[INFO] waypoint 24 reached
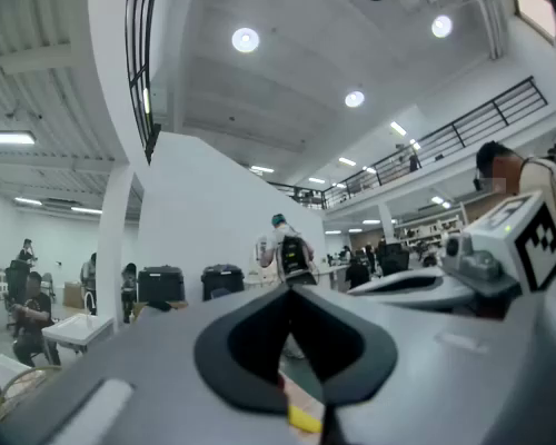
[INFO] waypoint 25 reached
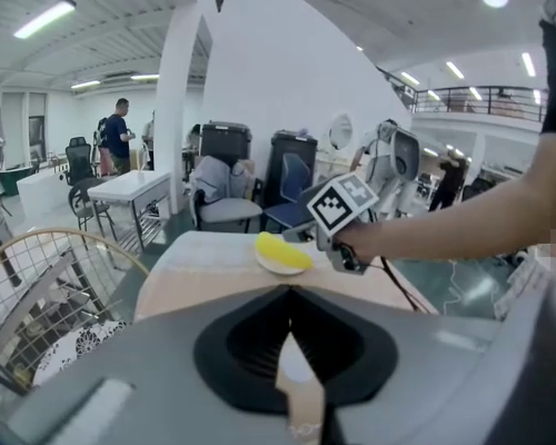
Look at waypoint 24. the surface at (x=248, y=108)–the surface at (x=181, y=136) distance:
333 centimetres
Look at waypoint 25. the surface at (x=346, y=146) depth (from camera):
273 centimetres
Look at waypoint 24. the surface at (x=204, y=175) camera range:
318 centimetres
